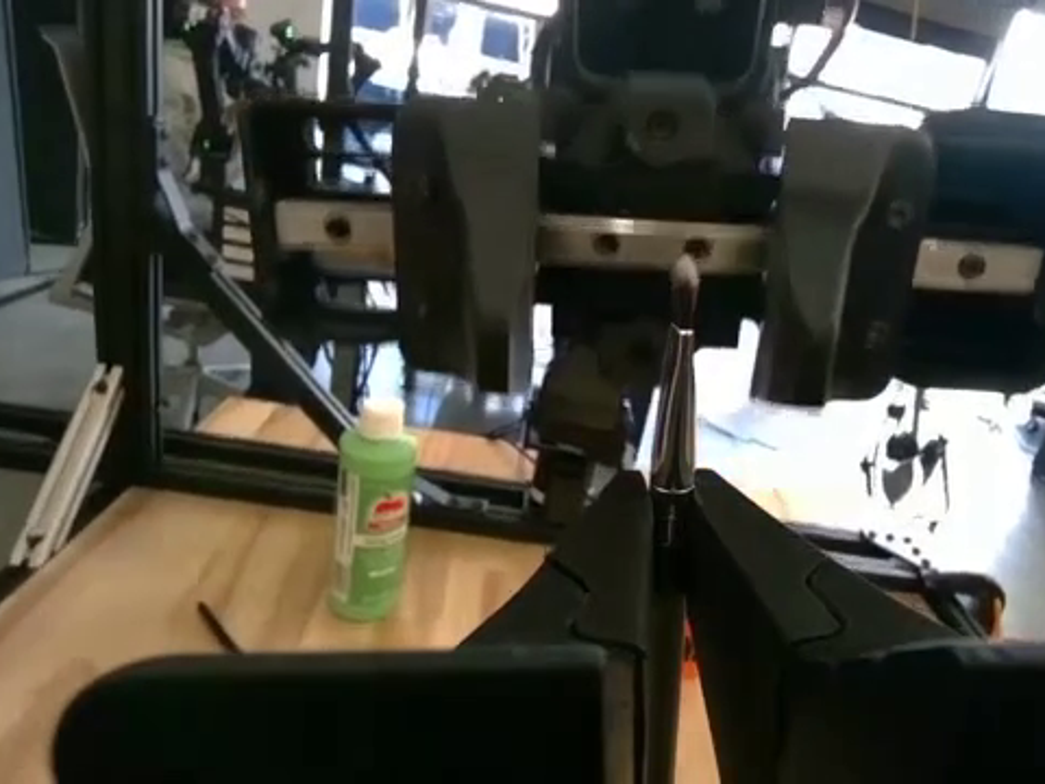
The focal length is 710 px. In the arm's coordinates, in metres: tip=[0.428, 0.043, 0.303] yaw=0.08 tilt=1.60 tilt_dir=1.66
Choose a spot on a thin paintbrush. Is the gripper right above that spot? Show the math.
Thin paintbrush: at (673, 382)
Going straight down, the gripper lands at: (680, 505)
Gap right in the picture ≈ -0.005 m
Gap up in the picture ≈ -0.004 m
Picture right, in the arm's axes = (cos(yaw), sin(yaw)) = (cos(0.08), sin(0.08)) = (0.997, 0.080)
Picture up, in the arm's axes = (-sin(yaw), cos(yaw)) = (-0.080, 0.997)
Move = gap right · picture right + gap up · picture up = -0.005 · (0.997, 0.080) + (-0.004) · (-0.080, 0.997) = (-0.005, -0.004) m
New position = tip + move = (0.428, 0.043) + (-0.005, -0.004) = (0.423, 0.039) m
Distance to move = √((-0.005)² + (-0.004)²) = 0.006 m
Lined up (within 0.02 m)? 0.006 < 0.02, so yes
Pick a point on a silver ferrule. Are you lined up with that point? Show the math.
Silver ferrule: at (669, 484)
Going straight down, the gripper lands at: (680, 505)
Gap right in the picture ≈ -0.004 m
Gap up in the picture ≈ -0.009 m, after correcting for the viewing angle (in raw pixels, the point is above the landing spot)
Picture right, in the arm's axes = (cos(yaw), sin(yaw)) = (cos(0.08), sin(0.08)) = (0.997, 0.080)
Picture up, in the arm's axes = (-sin(yaw), cos(yaw)) = (-0.080, 0.997)
Move = gap right · picture right + gap up · picture up = -0.004 · (0.997, 0.080) + (-0.009) · (-0.080, 0.997) = (-0.003, -0.009) m
New position = tip + move = (0.428, 0.043) + (-0.003, -0.009) = (0.425, 0.034) m
Distance to move = √((-0.003)² + (-0.009)²) = 0.009 m
Lined up (within 0.02 m)? 0.009 < 0.02, so yes
